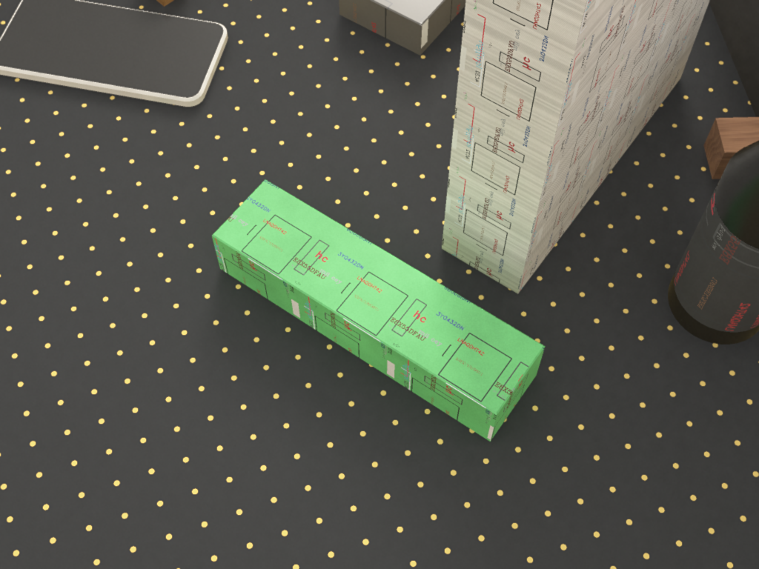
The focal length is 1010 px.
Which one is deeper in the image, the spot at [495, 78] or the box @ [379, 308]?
the box @ [379, 308]
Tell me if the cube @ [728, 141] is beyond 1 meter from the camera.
no
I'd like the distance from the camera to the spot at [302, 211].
0.575 meters
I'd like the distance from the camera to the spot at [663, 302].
0.587 meters
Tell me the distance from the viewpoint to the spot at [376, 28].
0.692 meters
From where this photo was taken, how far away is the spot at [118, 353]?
0.570 meters
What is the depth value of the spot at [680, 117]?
0.658 meters
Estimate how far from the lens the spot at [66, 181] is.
0.632 meters
